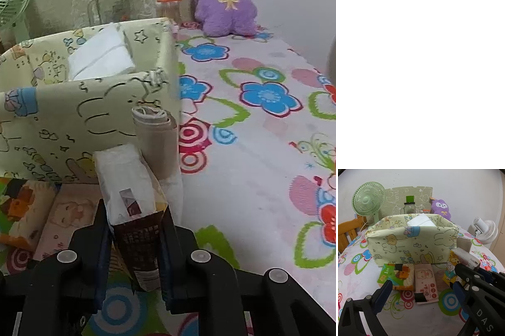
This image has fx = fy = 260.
Operator: Find the depth of the tissue pack at pixel x=134, y=203.
(1) 2 inches
(2) 4 inches
Robot: (2) 4 inches
Operator: please estimate depth for the flower-print tablecloth at pixel x=279, y=150
(1) 9 inches
(2) 5 inches
Robot: (1) 9 inches
Operator: What's the depth to the point at x=74, y=266?
(1) 2 inches
(2) 3 inches
(3) 9 inches
(4) 5 inches
Robot: (2) 3 inches
Operator: Between the point at x=146, y=153 and the point at x=14, y=129, which is nearer the lens?
(1) the point at x=14, y=129
(2) the point at x=146, y=153
Robot: (2) the point at x=146, y=153
Operator: Farther one, the point at x=189, y=308 or the point at x=197, y=42?
(1) the point at x=189, y=308
(2) the point at x=197, y=42
Robot: (2) the point at x=197, y=42
Operator: Which has the larger depth value, the point at x=65, y=64 or the point at x=2, y=46?
(1) the point at x=2, y=46
(2) the point at x=65, y=64
Robot: (1) the point at x=2, y=46
Operator: Work out how far the tissue pack at pixel x=134, y=203 is from the flower-print tablecloth at pixel x=279, y=150.
(1) 14 inches
(2) 7 inches
Robot: (2) 7 inches
Operator: Measure how far the point at x=14, y=129 and the point at x=74, y=266 are from each other.
(1) 1 inch
(2) 5 inches
(3) 12 inches
(4) 3 inches
Robot: (2) 5 inches
